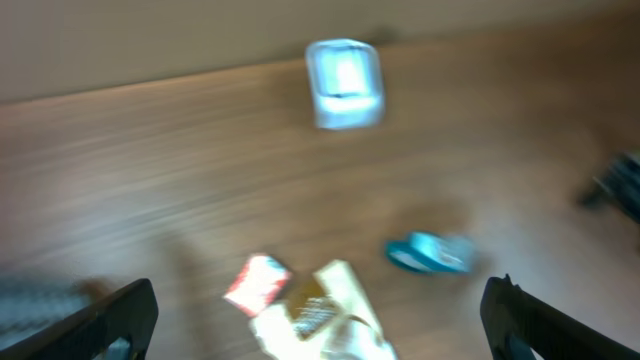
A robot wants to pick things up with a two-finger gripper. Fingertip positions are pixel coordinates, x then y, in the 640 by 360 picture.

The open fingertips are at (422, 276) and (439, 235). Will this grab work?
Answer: Yes

